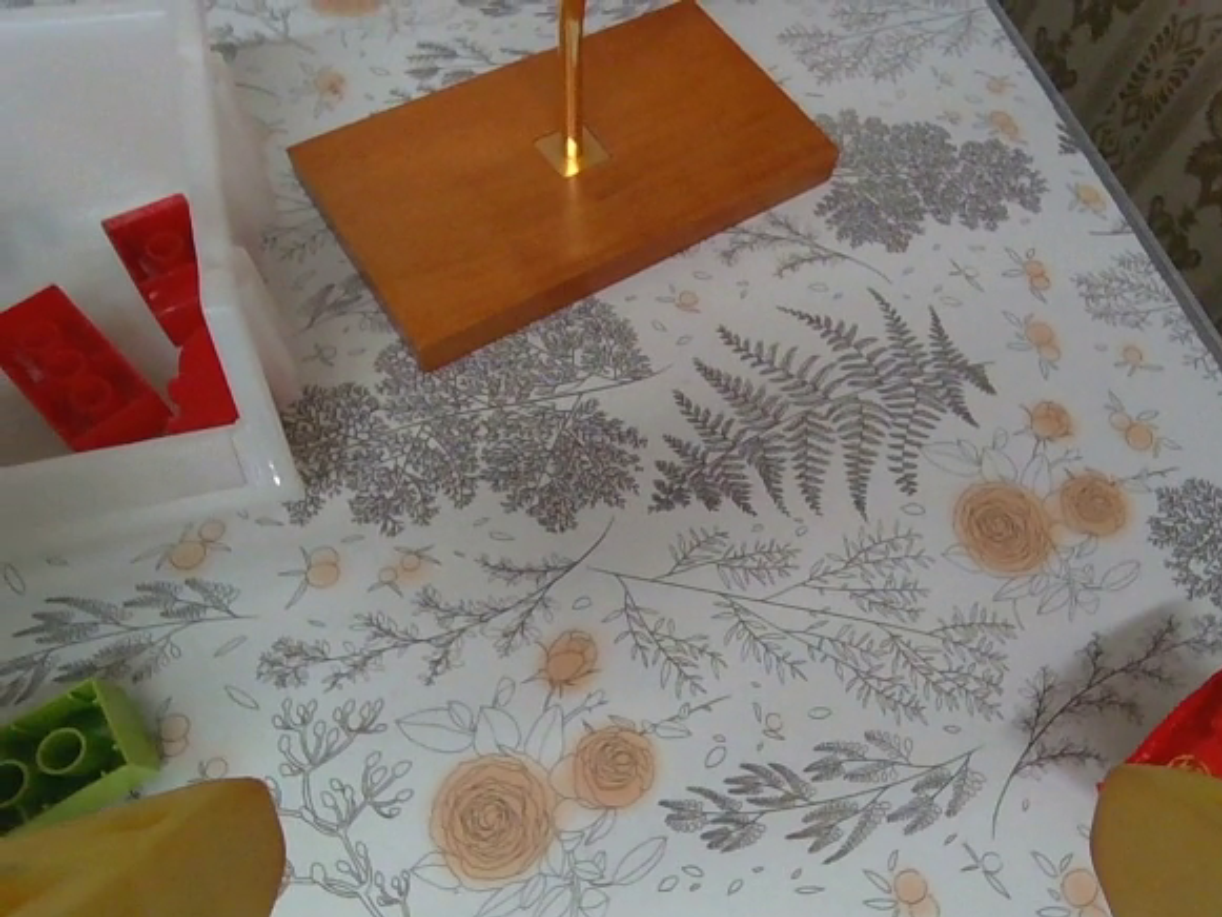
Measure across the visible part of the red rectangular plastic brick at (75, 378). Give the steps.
Physical size ≈ 3.2 cm
Edge pixels: (40, 410), (112, 346)
Size in pixels = √((112 - 40)² + (410 - 346)²) = 96 px
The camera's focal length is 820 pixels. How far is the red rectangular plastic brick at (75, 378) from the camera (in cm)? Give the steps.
Depth = focal length · physical size / size in pixels = 820 · 3.2 / 96 = 27.3 cm
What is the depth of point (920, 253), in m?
0.376
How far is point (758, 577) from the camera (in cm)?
30.5
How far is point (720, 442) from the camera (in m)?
0.326
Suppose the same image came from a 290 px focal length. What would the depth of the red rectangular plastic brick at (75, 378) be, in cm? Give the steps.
Depth = focal length · physical size / size in pixels = 290 · 3.2 / 96 = 9.7 cm
